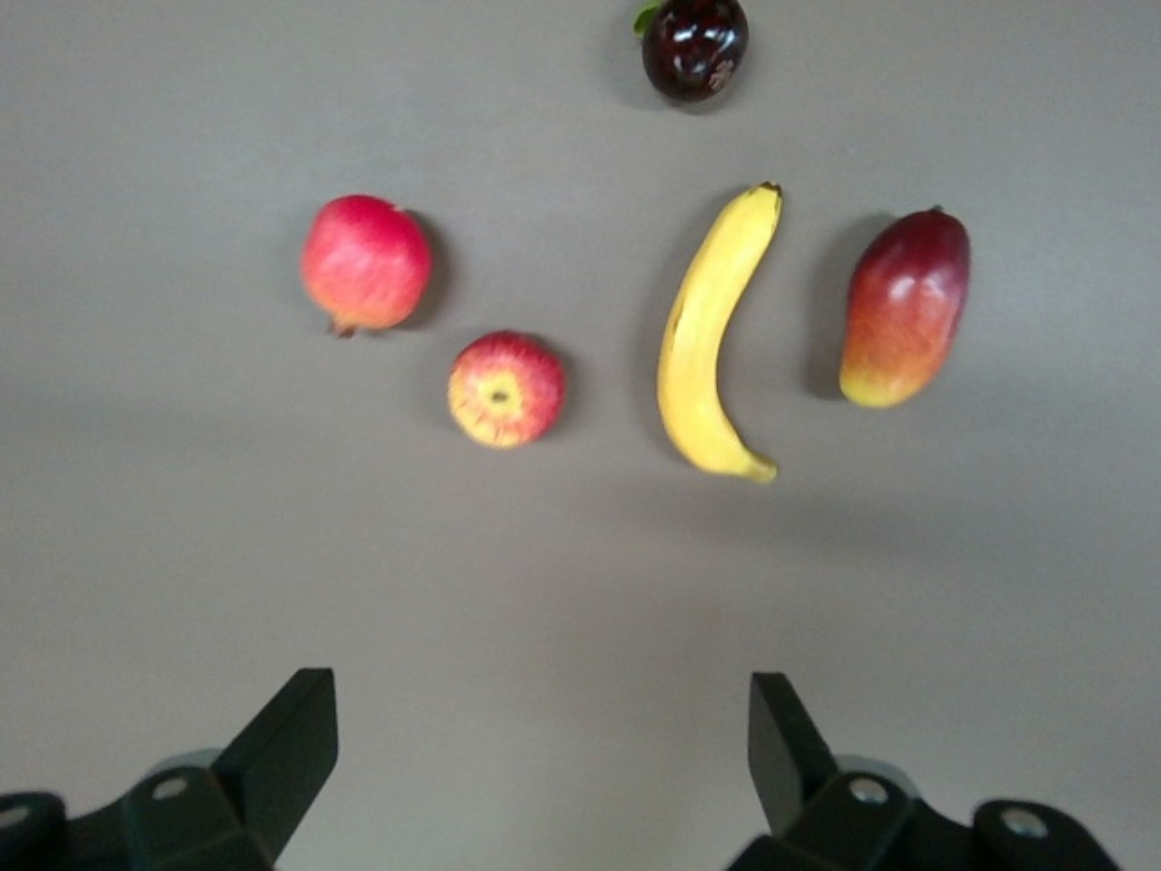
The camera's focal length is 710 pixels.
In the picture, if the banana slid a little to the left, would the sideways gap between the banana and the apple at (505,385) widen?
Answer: no
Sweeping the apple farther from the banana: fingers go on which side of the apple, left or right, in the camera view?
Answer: right
